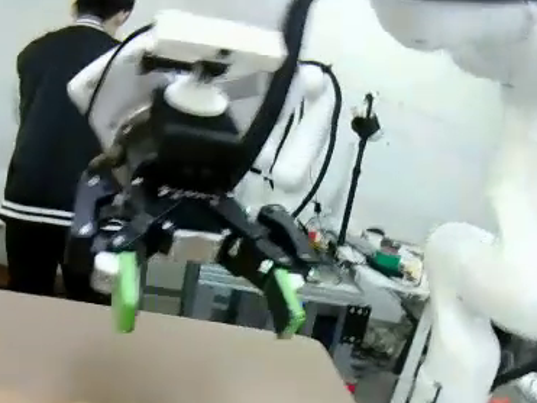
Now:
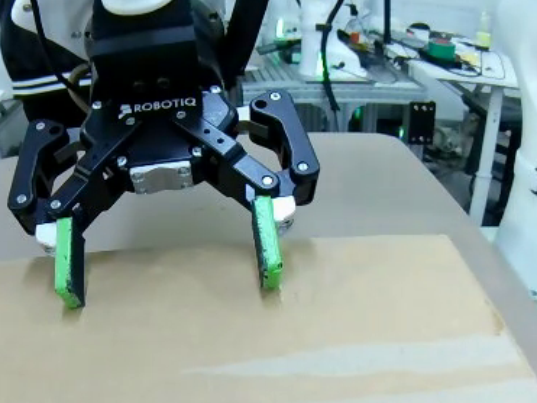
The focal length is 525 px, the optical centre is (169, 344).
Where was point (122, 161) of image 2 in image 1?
moved
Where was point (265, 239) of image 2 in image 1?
moved
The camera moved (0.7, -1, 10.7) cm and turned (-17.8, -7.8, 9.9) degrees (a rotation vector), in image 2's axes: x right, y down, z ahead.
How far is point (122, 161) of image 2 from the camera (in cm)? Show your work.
Same point in image 1: it moved, so can't triangulate
Depth by eye: about 26.9 cm
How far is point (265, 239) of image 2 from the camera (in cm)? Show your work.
Same point in image 1: it moved, so can't triangulate
Depth by eye: about 25.1 cm
